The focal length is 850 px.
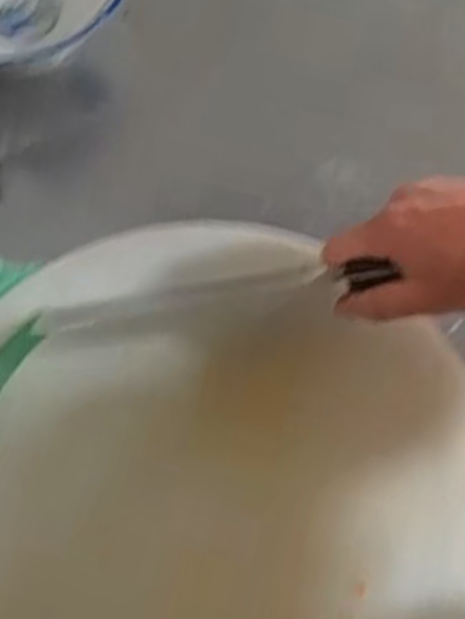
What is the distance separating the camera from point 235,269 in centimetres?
60.0

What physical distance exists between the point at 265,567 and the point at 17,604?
0.154 metres

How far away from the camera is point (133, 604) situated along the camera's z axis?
0.517 m

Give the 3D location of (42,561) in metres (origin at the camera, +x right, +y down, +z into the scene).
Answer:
(-0.118, 0.156, 0.520)

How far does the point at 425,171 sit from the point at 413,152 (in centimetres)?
1.8

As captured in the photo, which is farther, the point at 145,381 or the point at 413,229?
the point at 145,381

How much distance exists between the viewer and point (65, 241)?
642 mm

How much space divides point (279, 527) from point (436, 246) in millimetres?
204

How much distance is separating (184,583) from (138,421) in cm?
10.6

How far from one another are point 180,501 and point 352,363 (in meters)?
0.145

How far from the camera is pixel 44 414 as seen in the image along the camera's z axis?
1.812 ft

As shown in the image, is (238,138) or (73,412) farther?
(238,138)

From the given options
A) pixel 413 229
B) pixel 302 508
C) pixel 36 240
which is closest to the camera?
pixel 413 229

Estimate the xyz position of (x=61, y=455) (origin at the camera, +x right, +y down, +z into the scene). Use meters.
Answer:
(-0.111, 0.095, 0.547)

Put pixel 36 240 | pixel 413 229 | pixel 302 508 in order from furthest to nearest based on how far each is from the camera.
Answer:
pixel 36 240 > pixel 302 508 > pixel 413 229

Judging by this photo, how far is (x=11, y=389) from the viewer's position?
0.554 m

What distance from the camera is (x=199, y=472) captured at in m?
0.551

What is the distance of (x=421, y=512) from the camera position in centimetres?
54.4

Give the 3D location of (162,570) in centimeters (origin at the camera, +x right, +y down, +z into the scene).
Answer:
(-4.4, 16.3, 52.9)

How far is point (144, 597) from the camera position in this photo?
1.706 feet

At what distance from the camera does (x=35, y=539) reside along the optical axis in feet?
1.724

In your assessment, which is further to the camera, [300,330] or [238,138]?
[238,138]

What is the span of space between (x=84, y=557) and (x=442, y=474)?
0.233 meters
